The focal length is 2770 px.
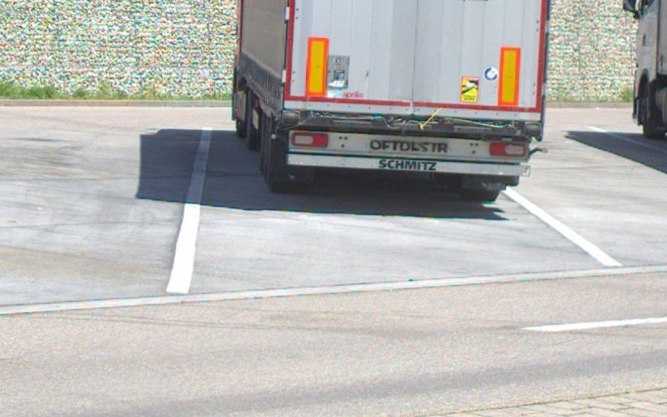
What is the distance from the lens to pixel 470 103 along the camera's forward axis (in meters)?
26.7

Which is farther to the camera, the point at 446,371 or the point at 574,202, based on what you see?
the point at 574,202

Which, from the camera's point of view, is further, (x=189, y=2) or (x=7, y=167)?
(x=189, y=2)

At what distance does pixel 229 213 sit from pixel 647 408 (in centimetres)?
1502

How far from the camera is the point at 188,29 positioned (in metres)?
54.9

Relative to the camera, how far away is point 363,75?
1049 inches

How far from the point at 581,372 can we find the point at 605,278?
7.52 metres

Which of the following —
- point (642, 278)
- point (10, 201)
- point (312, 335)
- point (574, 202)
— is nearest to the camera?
point (312, 335)

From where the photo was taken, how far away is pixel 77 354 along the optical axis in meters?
14.8

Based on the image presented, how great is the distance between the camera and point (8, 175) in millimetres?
29682

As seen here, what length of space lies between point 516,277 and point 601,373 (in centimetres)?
719

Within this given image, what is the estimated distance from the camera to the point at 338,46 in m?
26.7

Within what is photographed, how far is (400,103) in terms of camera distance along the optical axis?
1049 inches

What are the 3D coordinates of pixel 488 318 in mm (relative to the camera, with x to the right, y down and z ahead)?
(965, 682, 17329)

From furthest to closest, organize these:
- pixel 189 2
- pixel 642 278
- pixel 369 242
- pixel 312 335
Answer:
pixel 189 2 → pixel 369 242 → pixel 642 278 → pixel 312 335

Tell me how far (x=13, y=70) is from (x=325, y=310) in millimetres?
34298

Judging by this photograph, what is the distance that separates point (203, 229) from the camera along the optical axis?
2416cm

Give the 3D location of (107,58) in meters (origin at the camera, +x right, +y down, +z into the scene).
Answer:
(-4.38, -2.87, 53.42)

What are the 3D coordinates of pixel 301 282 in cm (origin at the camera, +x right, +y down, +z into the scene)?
(-24, 53, 2029)

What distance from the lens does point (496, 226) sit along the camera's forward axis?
2657cm

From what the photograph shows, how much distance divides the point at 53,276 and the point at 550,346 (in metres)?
5.26

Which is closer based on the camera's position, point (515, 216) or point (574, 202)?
point (515, 216)

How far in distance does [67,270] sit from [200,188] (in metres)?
9.14
